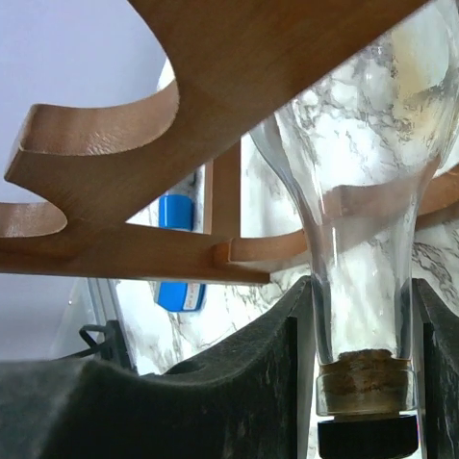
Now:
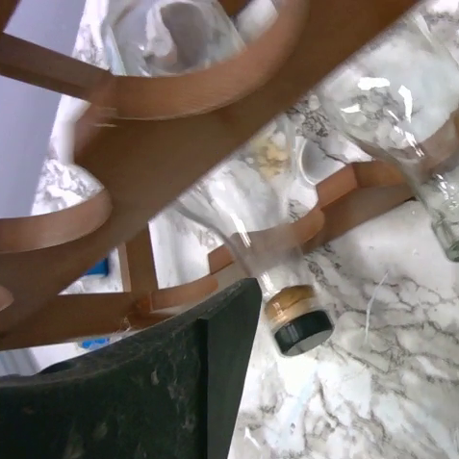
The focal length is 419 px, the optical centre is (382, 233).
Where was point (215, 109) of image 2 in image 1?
out of view
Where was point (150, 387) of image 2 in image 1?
on the gripper
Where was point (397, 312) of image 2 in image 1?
out of view
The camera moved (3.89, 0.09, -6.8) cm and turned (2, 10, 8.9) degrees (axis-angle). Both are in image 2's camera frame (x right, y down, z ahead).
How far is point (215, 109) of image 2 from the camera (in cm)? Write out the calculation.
Match in image 1: out of view, so can't triangulate
Depth by eye ≈ 12.0 cm
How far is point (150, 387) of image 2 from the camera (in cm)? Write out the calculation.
Match in image 1: it moves with the camera, so can't triangulate
Depth by eye ≈ 7.8 cm
